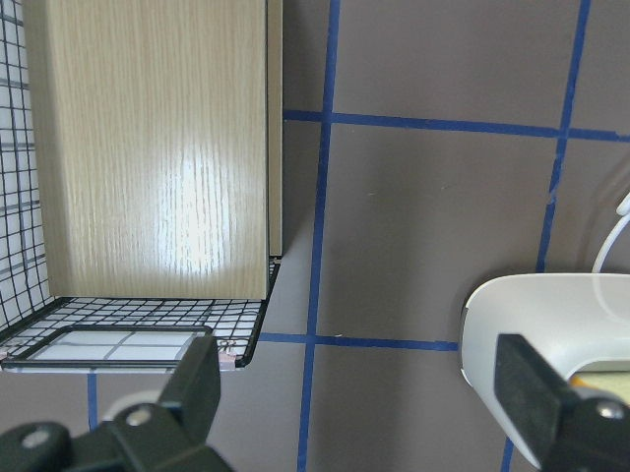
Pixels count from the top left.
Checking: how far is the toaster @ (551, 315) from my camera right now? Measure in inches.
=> 16.0 inches
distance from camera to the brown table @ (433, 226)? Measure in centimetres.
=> 48.2 centimetres
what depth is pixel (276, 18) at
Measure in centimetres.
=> 42.0 centimetres
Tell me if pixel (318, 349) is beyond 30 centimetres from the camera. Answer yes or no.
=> Yes
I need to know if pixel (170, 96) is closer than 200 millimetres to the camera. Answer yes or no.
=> No
